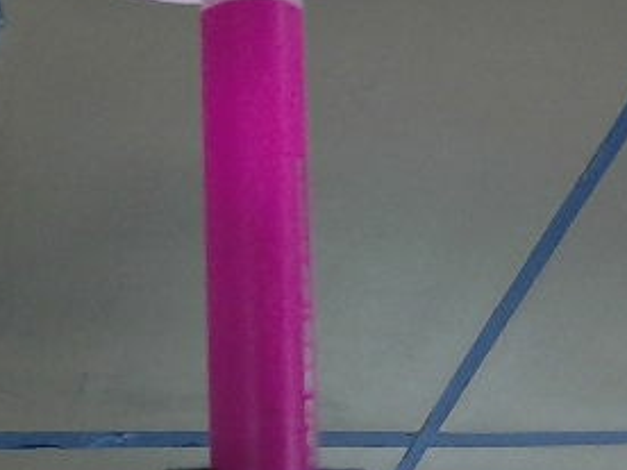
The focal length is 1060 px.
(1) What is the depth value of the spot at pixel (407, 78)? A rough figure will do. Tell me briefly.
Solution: The spot at pixel (407, 78) appears at a camera distance of 14in.
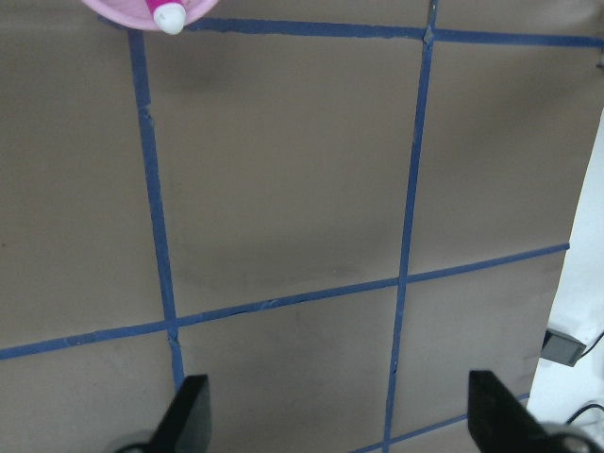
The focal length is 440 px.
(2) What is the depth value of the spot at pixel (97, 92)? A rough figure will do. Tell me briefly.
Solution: The spot at pixel (97, 92) appears at a camera distance of 12in.
